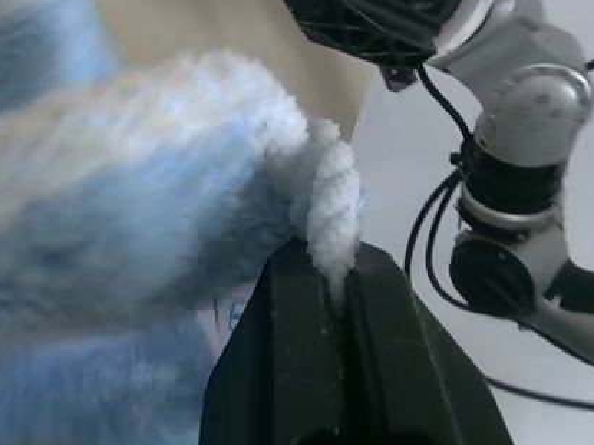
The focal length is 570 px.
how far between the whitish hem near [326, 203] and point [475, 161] ~0.286 m
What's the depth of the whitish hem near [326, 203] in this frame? ~0.079 m
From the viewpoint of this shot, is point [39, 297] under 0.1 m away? Yes
